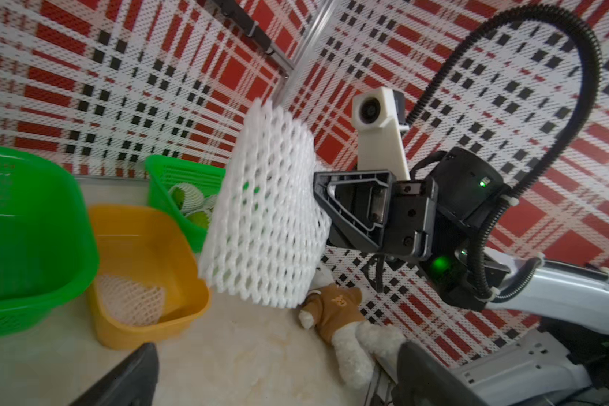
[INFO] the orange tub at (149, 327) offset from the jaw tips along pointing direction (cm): 16.4
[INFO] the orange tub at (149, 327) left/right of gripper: left
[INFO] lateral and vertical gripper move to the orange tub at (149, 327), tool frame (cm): left by 16.5 and down by 17.7
